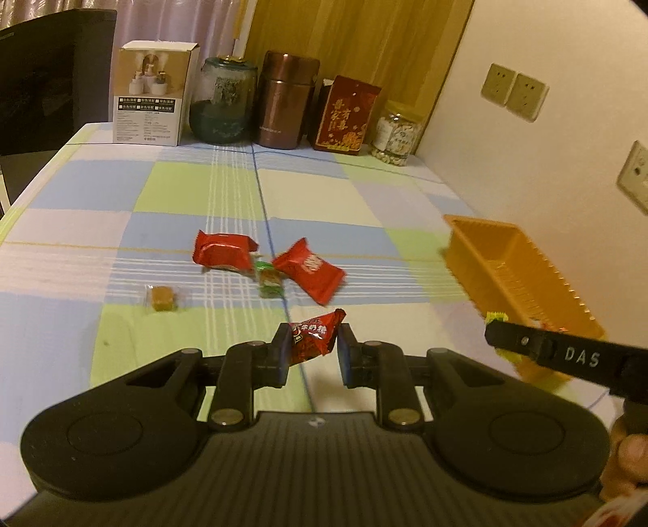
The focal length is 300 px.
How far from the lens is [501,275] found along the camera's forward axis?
0.43m

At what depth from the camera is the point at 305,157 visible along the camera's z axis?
576 mm

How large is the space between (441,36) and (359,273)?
655 millimetres

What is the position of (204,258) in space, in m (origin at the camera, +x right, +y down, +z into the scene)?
(-0.109, 0.001, 0.284)

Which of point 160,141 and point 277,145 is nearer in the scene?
point 160,141

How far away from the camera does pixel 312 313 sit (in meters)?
0.29

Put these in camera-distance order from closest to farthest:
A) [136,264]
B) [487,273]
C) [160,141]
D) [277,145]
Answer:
[136,264] < [487,273] < [160,141] < [277,145]

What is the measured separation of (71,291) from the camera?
21.7 cm

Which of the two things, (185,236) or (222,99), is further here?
(222,99)

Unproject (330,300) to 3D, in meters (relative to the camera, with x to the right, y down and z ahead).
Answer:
(0.015, 0.045, 0.307)

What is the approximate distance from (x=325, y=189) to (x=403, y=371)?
0.43 m

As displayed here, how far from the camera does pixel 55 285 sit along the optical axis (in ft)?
0.70

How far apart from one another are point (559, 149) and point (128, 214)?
0.69m

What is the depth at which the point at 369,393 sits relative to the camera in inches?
9.27

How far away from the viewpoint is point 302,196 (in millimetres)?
457

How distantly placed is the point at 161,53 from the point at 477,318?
610 millimetres

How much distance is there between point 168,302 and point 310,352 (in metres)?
0.16

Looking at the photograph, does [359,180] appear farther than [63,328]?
Yes

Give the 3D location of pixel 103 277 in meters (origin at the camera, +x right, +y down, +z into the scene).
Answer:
(-0.208, 0.020, 0.244)

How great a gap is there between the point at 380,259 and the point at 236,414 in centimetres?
34.0

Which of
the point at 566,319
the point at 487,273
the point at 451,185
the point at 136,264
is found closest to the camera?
the point at 136,264

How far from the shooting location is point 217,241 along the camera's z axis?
29.1cm

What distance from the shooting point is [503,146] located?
0.52 meters
